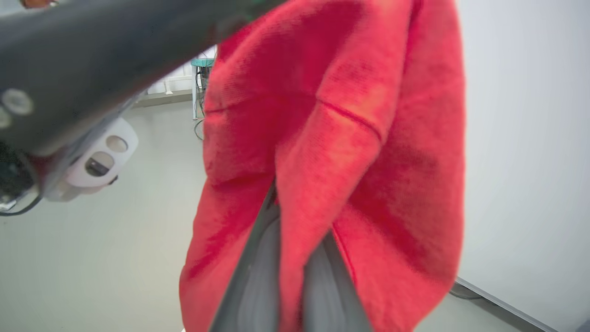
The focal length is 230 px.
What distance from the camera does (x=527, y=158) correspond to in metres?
0.449

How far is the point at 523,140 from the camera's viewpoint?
444 mm

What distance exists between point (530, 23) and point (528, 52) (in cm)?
5.1

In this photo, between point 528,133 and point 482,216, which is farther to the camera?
point 482,216

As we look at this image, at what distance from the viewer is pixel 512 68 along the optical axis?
1.384 feet

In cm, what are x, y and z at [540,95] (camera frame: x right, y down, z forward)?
(48.0, -13.4, 40.6)

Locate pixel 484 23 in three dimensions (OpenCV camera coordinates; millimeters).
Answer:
(387, -284, 428)

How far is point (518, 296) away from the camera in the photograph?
532 mm

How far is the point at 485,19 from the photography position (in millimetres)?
425

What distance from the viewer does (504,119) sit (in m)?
0.456

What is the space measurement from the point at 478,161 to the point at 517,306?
405 mm

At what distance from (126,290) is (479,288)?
39.43 inches

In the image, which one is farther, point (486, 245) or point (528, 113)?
point (486, 245)

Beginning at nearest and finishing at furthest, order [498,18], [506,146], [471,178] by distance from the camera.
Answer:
[498,18] → [506,146] → [471,178]

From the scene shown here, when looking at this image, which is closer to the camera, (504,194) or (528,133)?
(528,133)

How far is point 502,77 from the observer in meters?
0.437

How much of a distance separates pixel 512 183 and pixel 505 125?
0.433 feet

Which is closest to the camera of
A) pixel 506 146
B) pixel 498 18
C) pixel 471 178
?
pixel 498 18

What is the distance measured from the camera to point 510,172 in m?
0.475

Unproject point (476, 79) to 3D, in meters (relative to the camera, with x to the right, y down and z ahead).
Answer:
(0.395, -0.184, 0.466)

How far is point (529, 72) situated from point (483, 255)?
0.442m

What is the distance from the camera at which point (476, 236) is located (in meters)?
0.560

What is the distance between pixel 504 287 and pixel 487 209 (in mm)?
225
